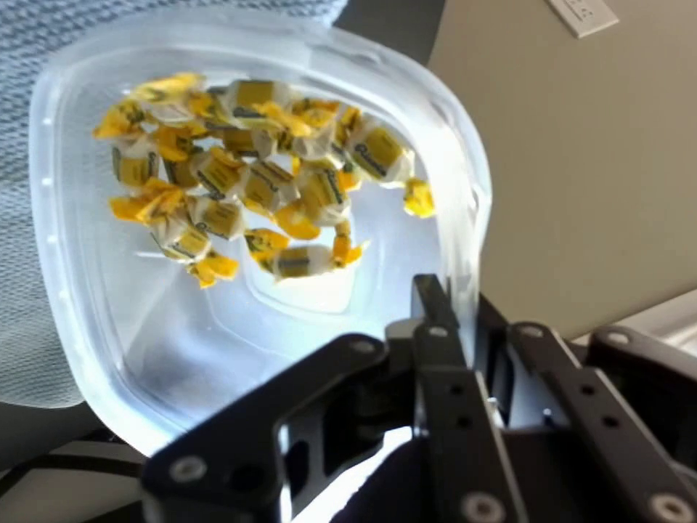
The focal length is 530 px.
- Estimate the camera's range to the lunchbox at x=197, y=341.
- 23.2 centimeters
- Estimate the camera's range to pixel x=259, y=375.
- 23.1 centimeters
- Estimate the camera's range to pixel x=414, y=35.
- 27.0 centimeters
- Estimate the camera's range to pixel x=4, y=213.
- 27.1 centimeters
